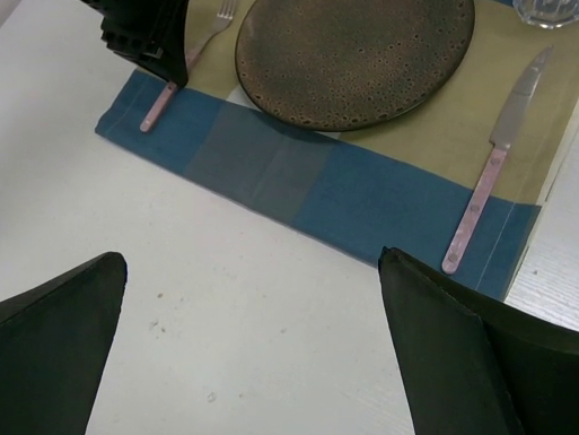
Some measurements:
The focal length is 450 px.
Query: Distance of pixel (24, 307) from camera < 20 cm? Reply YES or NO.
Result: YES.
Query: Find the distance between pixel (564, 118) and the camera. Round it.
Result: 38 cm.
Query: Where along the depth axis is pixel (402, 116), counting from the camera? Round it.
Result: 42 cm.
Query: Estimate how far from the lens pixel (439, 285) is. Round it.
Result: 11 cm.
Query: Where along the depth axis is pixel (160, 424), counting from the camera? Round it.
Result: 38 cm.
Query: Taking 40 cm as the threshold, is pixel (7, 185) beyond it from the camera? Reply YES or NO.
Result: YES.
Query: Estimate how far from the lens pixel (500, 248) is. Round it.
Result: 36 cm.
